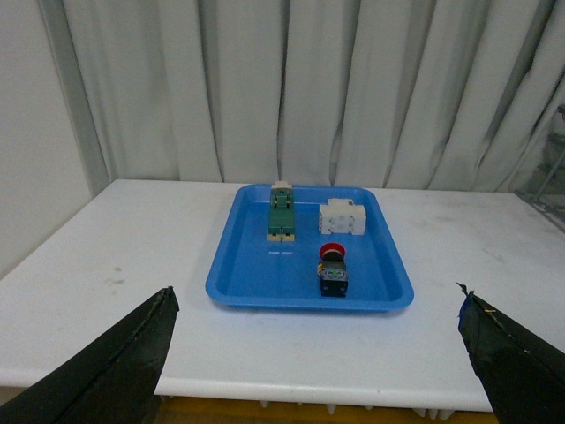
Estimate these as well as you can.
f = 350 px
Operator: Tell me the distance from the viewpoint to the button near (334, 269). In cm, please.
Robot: Its depth is about 46.6 cm.
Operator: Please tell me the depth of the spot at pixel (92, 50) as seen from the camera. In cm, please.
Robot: I'd estimate 61.2 cm.
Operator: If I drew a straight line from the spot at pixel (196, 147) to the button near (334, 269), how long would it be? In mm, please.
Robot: Looks like 397 mm.
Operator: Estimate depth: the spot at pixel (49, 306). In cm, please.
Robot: Roughly 44.9 cm.
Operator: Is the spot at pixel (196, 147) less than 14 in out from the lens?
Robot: no
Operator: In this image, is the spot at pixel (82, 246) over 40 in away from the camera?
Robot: no
